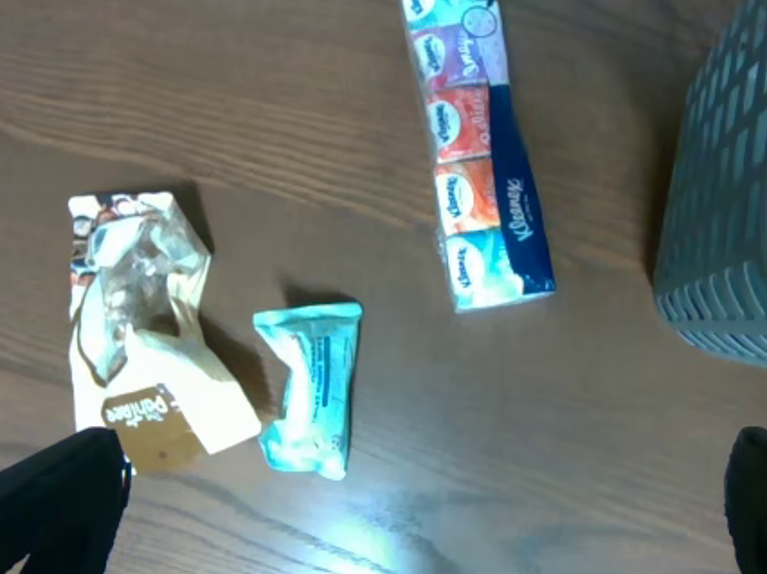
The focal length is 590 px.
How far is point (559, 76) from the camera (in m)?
0.49
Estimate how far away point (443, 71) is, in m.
0.44
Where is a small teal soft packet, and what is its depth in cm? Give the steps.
Pixel: (308, 333)
Edge pixels: (307, 306), (307, 470)
Span in pixels = 470 - 306 = 164 px
Physical span ≈ 11.8 cm
Distance from the camera = focal length * physical span / span in pixels = 590 * 11.8 / 164 = 42.5 cm
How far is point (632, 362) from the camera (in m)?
0.45
